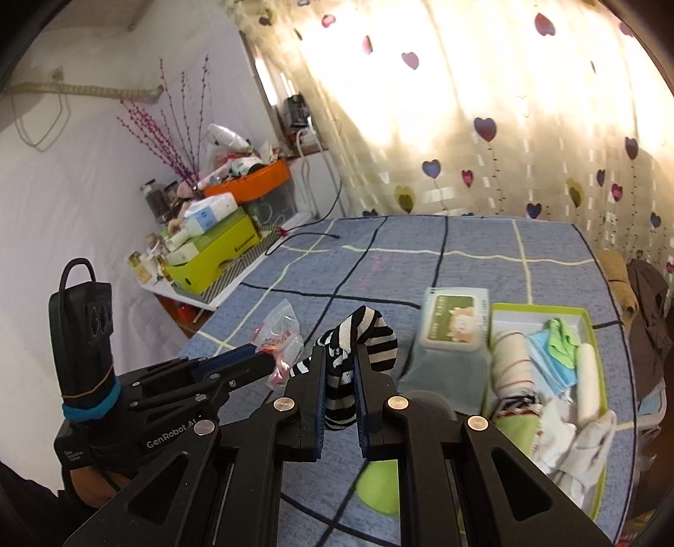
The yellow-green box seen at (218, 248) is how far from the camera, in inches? around 26.4 in
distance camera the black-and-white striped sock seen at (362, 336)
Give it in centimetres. around 11.9 cm
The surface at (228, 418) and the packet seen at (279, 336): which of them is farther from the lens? the surface at (228, 418)
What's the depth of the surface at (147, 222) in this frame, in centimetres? around 94.6 cm
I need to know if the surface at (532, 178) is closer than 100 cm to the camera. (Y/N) Y
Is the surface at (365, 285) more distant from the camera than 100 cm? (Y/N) N
